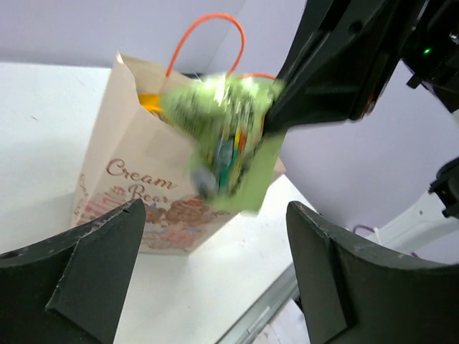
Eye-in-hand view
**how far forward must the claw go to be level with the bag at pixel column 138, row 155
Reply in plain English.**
About 12.7 cm.

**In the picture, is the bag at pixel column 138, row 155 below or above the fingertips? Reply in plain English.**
The bag at pixel column 138, row 155 appears above the fingertips in the picture.

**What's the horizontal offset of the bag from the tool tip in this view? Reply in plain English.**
For the bag: 8.9 cm left.

